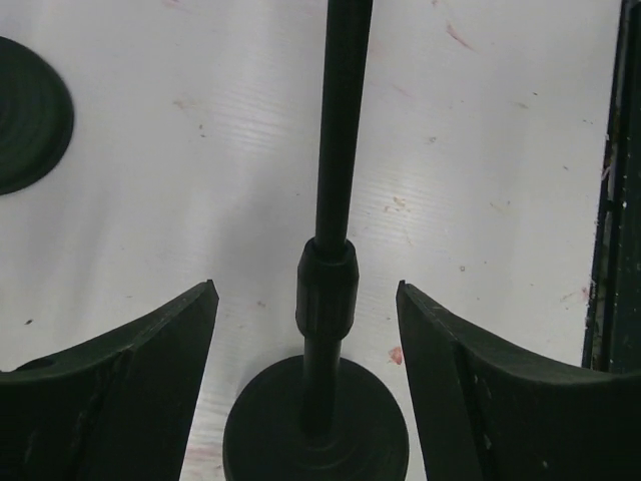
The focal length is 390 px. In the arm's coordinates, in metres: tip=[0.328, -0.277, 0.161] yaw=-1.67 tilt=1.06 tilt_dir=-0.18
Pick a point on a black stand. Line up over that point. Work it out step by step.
Black stand: at (312, 438)
Where the gripper would land: (306, 294)
Gap right in the image ≈ 0.010 m
Gap up in the image ≈ -0.073 m
Image right, in the arm's axes = (cos(yaw), sin(yaw)) = (cos(-1.67), sin(-1.67)) = (-0.099, -0.995)
Image up, in the arm's axes = (-sin(yaw), cos(yaw)) = (0.995, -0.099)
Move = gap right × image right + gap up × image up = 0.010 × (-0.099, -0.995) + (-0.073) × (0.995, -0.099) = (-0.074, -0.003) m
New position = tip + move = (0.328, -0.277) + (-0.074, -0.003) = (0.254, -0.280) m
Length of the move = √((-0.074)² + (-0.003)²) = 0.074 m
Lined up before the move (within 0.02 m)? 0.074 ≥ 0.02, so no
